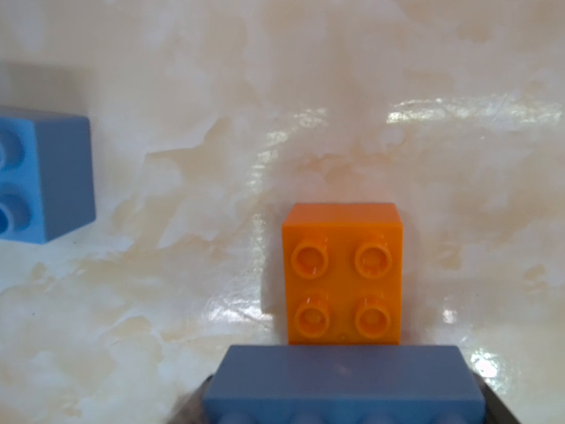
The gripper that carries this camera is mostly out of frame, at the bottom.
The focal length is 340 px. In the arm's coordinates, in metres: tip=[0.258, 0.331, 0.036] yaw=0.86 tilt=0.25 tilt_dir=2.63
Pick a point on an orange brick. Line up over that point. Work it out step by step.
Orange brick: at (343, 275)
Spot straight below the gripper: (336, 402)
Gap right in the picture: about 0.001 m
Gap up in the picture: about 0.033 m
Picture right, in the arm's axes = (cos(yaw), sin(yaw)) = (cos(0.86), sin(0.86)) = (0.652, 0.758)
Picture up, in the arm's axes = (-sin(yaw), cos(yaw)) = (-0.758, 0.652)
Move = gap right * picture right + gap up * picture up = 0.001 * (0.652, 0.758) + 0.033 * (-0.758, 0.652) = (-0.024, 0.022) m
Goal = tip + move = (0.258, 0.331) + (-0.024, 0.022) = (0.234, 0.353) m
Distance to move = sqrt((-0.024)^2 + 0.022^2) = 0.033 m
Already lined up (within 0.02 m)? 0.033 >= 0.02, so no
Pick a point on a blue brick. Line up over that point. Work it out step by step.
Blue brick: at (345, 414)
Spot straight below the gripper: (336, 402)
Gap right in the picture: about 0.003 m
Gap up in the picture: about 0.012 m (measured parallel to the ground, though from here the point appears below the landing spot)
Picture right, in the arm's axes = (cos(yaw), sin(yaw)) = (cos(0.86), sin(0.86)) = (0.652, 0.758)
Picture up, in the arm's axes = (-sin(yaw), cos(yaw)) = (-0.758, 0.652)
Move = gap right * picture right + gap up * picture up = 0.003 * (0.652, 0.758) + 0.012 * (-0.758, 0.652) = (-0.007, 0.010) m
Goal = tip + move = (0.258, 0.331) + (-0.007, 0.010) = (0.251, 0.341) m
Distance to move = sqrt((-0.007)^2 + 0.010^2) = 0.012 m
Already lined up (within 0.02 m)? 0.012 < 0.02, so yes
